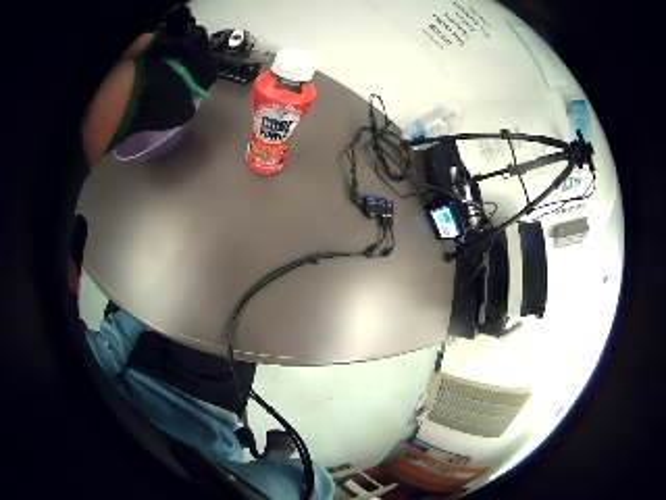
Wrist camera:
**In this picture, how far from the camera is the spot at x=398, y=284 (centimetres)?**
35

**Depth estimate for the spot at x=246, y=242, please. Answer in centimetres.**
21

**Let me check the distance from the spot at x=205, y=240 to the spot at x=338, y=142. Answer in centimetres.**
32

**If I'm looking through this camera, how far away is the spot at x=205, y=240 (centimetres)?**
18

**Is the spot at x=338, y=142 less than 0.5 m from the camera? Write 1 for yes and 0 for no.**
1

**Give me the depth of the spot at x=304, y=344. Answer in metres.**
0.22

